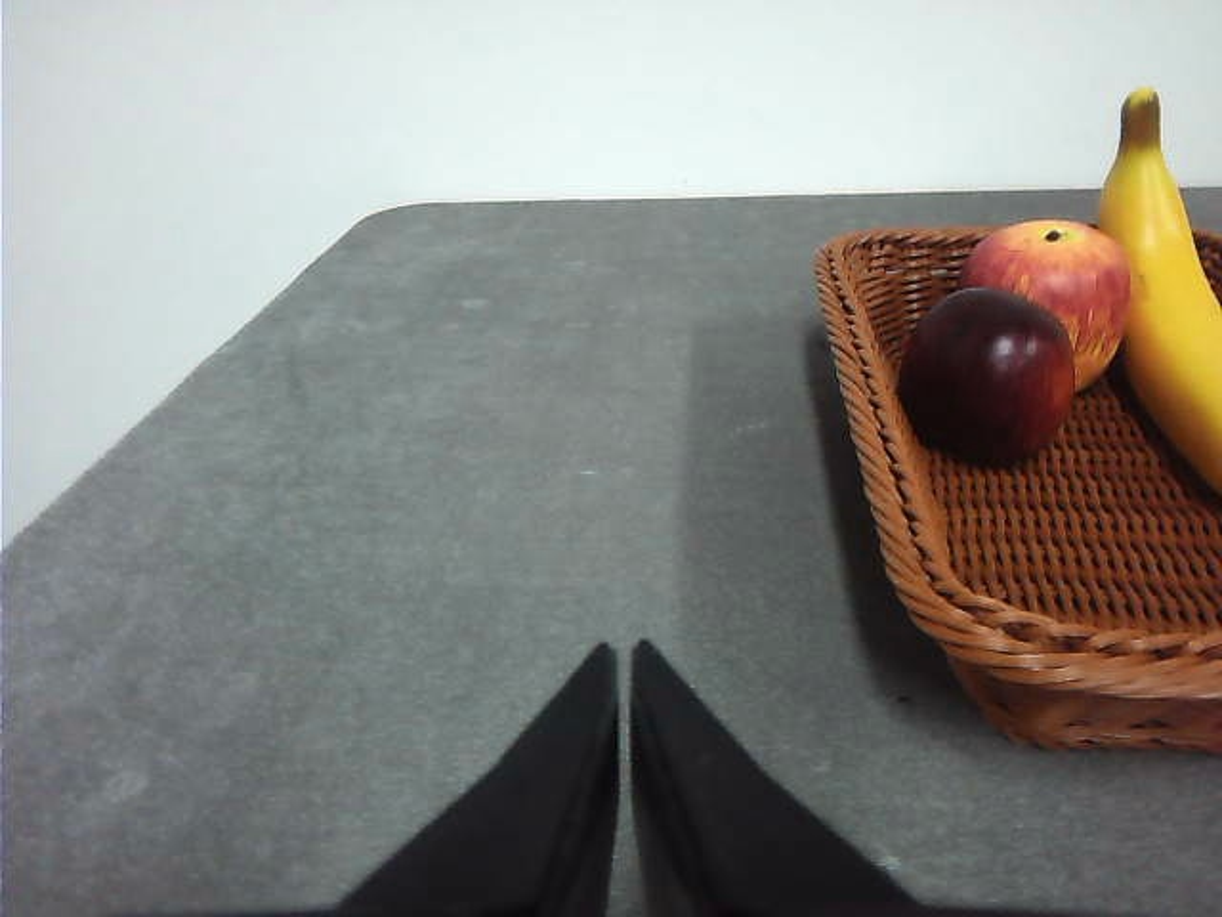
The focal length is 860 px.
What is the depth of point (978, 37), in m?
0.635
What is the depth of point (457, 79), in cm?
66.1
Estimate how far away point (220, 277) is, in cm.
75.0
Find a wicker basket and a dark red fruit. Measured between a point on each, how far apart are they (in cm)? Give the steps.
Wicker basket: at (1062, 574), depth ~ 29.1 cm
Dark red fruit: at (986, 371), depth ~ 31.8 cm
Difference across the image ~ 7.2 cm
Depth difference = 31.8 - 29.1 = 2.7 cm
Distance = sqrt(difference across the image**2 + depth difference**2) = sqrt(7.2**2 + 2.7**2) = 7.7 cm
